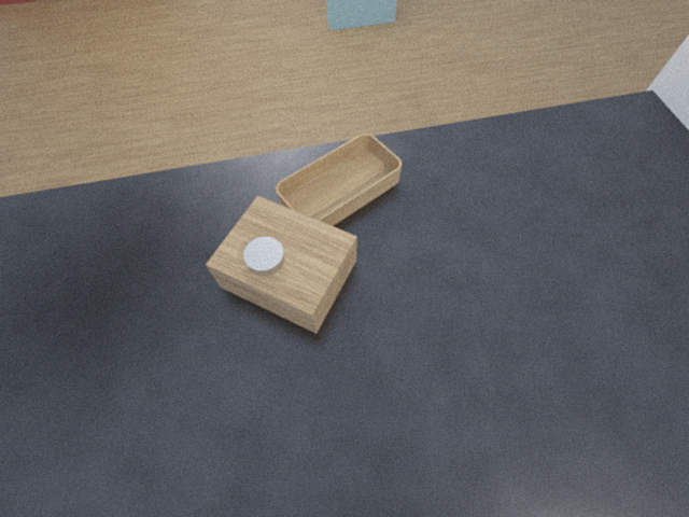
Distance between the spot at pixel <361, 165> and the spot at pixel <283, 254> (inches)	10.8 inches
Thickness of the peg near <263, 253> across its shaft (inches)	2.1 inches
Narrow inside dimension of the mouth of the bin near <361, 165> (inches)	3.9 inches
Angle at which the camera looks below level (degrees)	61 deg
